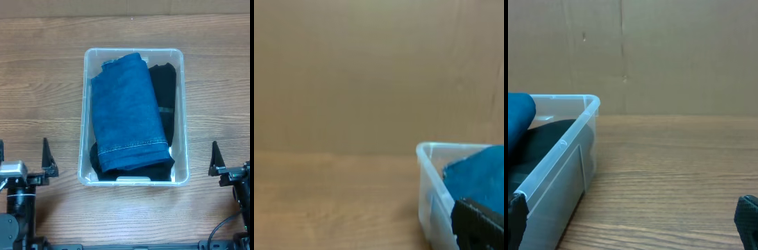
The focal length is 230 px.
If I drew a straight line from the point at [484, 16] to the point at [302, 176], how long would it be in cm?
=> 59.6
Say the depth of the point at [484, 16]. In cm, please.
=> 59.4
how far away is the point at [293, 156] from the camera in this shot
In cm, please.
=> 61.4
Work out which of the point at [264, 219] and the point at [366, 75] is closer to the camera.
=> point at [264, 219]
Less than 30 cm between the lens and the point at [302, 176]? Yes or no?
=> no
